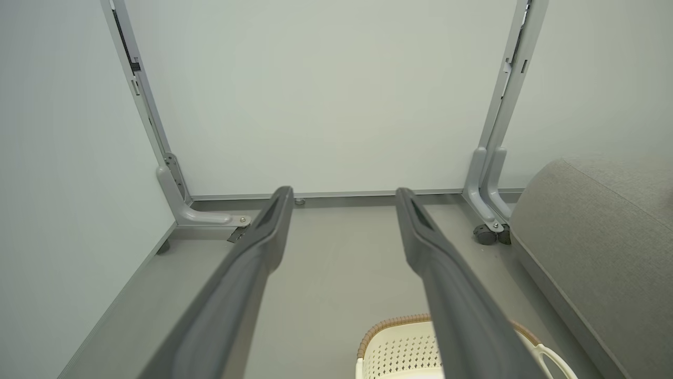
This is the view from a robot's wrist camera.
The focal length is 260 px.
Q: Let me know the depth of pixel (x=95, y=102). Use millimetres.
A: 473 mm
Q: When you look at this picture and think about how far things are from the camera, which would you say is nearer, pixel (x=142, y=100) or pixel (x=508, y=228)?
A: pixel (x=142, y=100)
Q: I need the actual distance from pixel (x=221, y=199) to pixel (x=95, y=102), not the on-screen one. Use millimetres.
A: 457 mm
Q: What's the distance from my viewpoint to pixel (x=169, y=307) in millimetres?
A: 607 mm
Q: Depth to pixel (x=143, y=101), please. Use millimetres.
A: 600 mm
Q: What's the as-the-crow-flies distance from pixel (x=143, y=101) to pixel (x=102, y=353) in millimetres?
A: 567 mm
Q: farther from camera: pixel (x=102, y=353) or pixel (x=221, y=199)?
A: pixel (x=221, y=199)
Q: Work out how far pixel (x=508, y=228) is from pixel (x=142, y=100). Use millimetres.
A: 1037 mm
